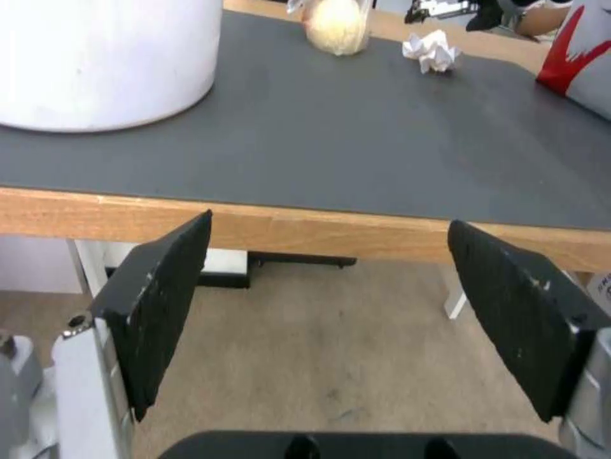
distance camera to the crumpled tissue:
16.9 in
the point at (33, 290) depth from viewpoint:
40.4 in
